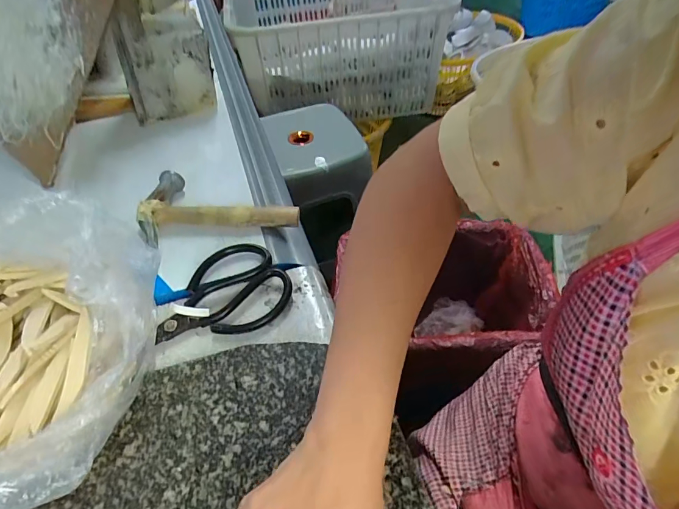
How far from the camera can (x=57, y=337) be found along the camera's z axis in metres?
0.308

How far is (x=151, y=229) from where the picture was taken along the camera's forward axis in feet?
1.469

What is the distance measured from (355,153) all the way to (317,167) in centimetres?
43.8

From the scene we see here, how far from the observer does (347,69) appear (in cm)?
125.1

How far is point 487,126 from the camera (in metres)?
0.253

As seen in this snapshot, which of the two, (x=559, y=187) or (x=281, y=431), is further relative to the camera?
(x=281, y=431)

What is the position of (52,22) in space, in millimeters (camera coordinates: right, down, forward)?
(-354, -287, 509)

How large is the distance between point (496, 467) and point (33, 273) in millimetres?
427

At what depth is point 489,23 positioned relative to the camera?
6.211 ft

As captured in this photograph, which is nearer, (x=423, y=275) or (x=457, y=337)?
(x=423, y=275)

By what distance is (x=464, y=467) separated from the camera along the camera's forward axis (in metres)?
0.380

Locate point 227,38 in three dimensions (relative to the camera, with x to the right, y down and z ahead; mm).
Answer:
(-275, -532, 1013)

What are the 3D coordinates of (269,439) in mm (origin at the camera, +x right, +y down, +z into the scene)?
(-52, 138, 306)

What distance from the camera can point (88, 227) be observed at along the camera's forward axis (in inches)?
12.82

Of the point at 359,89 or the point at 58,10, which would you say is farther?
the point at 359,89

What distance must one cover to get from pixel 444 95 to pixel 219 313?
6.144 feet

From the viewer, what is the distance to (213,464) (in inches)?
11.63

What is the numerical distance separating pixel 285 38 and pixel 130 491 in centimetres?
109.7

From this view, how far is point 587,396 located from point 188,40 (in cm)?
60.0

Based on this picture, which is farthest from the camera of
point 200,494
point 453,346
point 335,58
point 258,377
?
point 335,58

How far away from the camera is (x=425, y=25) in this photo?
1.164 meters

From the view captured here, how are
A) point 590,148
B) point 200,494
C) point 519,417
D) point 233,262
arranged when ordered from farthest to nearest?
point 233,262 → point 519,417 → point 200,494 → point 590,148

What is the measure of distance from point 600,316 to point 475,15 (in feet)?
6.819
